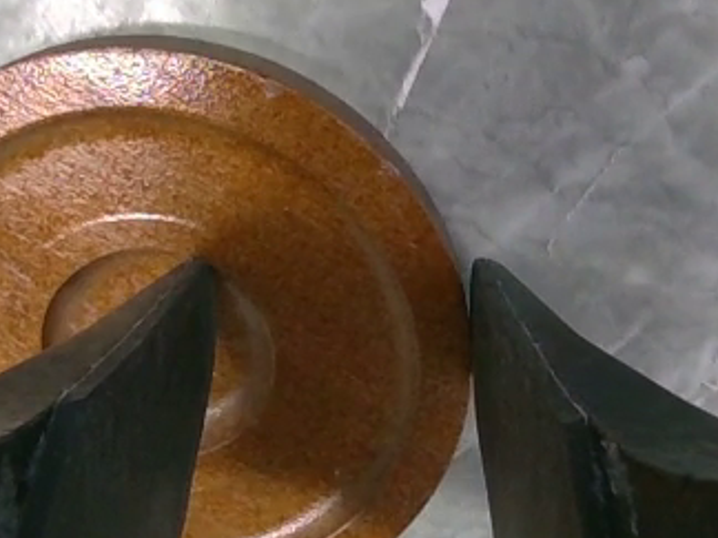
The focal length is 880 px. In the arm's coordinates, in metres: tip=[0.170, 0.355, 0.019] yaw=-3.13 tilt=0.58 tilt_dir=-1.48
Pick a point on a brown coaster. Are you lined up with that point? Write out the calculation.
Brown coaster: pixel (85, 167)
Where the gripper would land: (341, 280)
Gap right in the picture ≈ -0.043 m
Gap up in the picture ≈ 0.019 m
Picture right, in the arm's axes = (cos(yaw), sin(yaw)) = (cos(-3.13), sin(-3.13)) = (-1.000, -0.012)
Picture up, in the arm's axes = (-sin(yaw), cos(yaw)) = (0.012, -1.000)
Move = gap right × picture right + gap up × picture up = -0.043 × (-1.000, -0.012) + 0.019 × (0.012, -1.000) = (0.043, -0.018) m
Goal = tip + move = (0.170, 0.355) + (0.043, -0.018) = (0.213, 0.337) m
Distance to move = √(0.043² + (-0.018)²) = 0.047 m
Lined up (within 0.02 m)? 0.047 ≥ 0.02, so no
